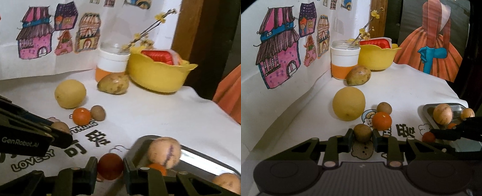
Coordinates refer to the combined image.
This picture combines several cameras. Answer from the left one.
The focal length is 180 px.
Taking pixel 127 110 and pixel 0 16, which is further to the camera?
pixel 127 110

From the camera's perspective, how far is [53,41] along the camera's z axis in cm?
34.7

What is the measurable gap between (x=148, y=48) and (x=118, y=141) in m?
0.30

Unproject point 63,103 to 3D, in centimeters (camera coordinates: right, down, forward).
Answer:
(-10.4, 0.9, 31.3)

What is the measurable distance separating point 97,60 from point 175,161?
0.35m

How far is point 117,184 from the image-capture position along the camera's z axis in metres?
0.19

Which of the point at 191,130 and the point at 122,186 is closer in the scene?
the point at 122,186

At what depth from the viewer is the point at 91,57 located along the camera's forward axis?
0.46m

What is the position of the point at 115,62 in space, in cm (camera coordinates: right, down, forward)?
(-1.3, -8.8, 43.6)

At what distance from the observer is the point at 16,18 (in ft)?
0.89

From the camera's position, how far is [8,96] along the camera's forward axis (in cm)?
31.8

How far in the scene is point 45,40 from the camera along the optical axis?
33.5cm

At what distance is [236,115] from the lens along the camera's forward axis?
679 millimetres

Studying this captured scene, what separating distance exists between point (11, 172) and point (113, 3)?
0.45 metres

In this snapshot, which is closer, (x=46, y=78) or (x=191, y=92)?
(x=46, y=78)

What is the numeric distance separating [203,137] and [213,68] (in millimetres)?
498

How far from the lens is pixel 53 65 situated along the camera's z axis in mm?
371
